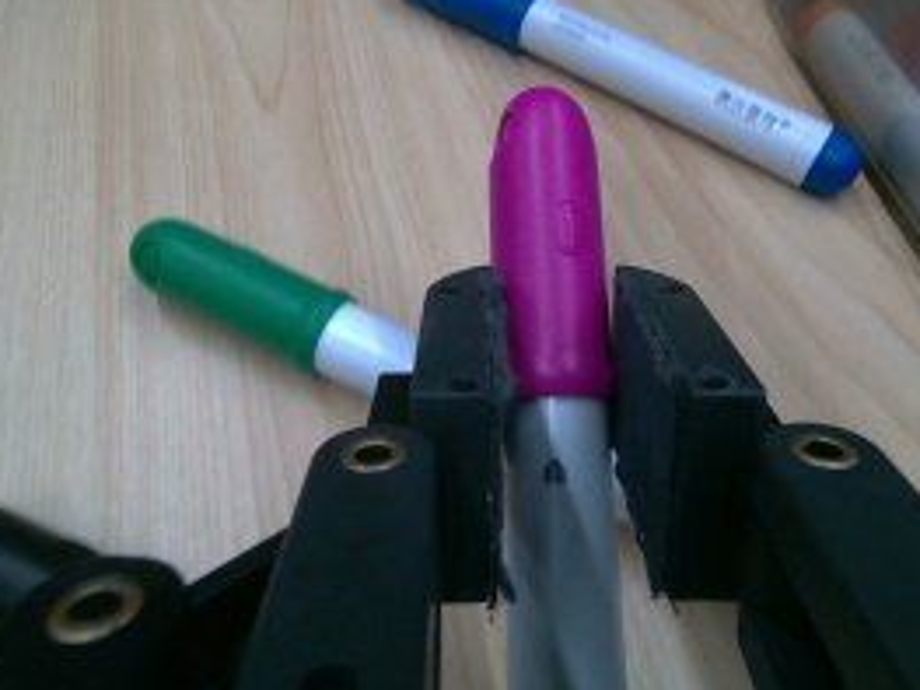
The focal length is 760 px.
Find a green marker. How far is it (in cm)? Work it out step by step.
Location: (299, 316)
Opposite edges: (256, 336), (289, 271)
Size in the image = sqrt((289 - 256)^2 + (336 - 271)^2) = 73 px
Real size: about 1.4 cm
Distance = focal length * real size / size in the image = 760 * 1.4 / 73 = 14.6 cm
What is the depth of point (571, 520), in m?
0.085
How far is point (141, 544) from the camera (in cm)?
13.0
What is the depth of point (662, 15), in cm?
22.1
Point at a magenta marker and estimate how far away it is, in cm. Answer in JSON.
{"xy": [568, 288], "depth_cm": 9.9}
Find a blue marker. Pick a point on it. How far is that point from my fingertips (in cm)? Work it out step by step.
Where the fingertips would meet: pixel (552, 321), depth: about 11.2 cm
Blue marker: pixel (806, 148), depth: about 17.5 cm
Ahead = object depth - fingertip depth = 17.5 - 11.2 = 6.3 cm
Right of the fingertips: about 6.3 cm
Down from the fingertips: about -3.6 cm
Distance = sqrt(ahead^2 + right^2 + down^2) = sqrt(6.3^2 + 6.3^2 + (-3.6)^2) = 9.6 cm
